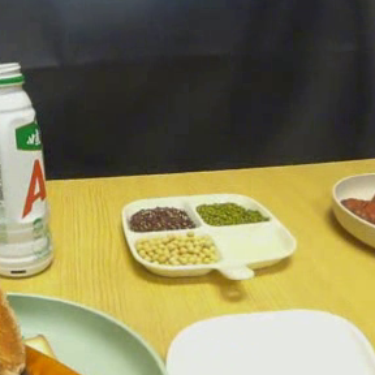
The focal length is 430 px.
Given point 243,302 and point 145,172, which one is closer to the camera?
point 243,302

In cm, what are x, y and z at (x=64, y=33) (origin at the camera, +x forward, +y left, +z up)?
(62.5, 17.7, 28.4)

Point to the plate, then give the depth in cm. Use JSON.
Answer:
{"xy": [103, 348], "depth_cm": 26.0}

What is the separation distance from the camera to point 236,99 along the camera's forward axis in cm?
74.2

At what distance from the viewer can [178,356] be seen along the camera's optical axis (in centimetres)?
26.1

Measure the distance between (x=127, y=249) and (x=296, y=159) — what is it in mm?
500

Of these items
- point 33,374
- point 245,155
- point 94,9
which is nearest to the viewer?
point 33,374

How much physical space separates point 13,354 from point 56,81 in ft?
2.020

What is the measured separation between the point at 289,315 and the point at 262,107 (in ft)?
1.717

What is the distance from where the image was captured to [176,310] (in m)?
0.322

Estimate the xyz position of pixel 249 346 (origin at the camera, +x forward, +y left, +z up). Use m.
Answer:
(0.276, -0.053, -0.119)

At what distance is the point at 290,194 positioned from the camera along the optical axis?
0.576m

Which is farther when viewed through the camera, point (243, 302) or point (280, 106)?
point (280, 106)

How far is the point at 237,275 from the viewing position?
351mm

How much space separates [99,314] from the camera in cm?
27.2

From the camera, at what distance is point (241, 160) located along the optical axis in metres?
0.786

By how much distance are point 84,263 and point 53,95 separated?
0.385m

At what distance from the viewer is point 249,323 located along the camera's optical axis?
29.9 cm
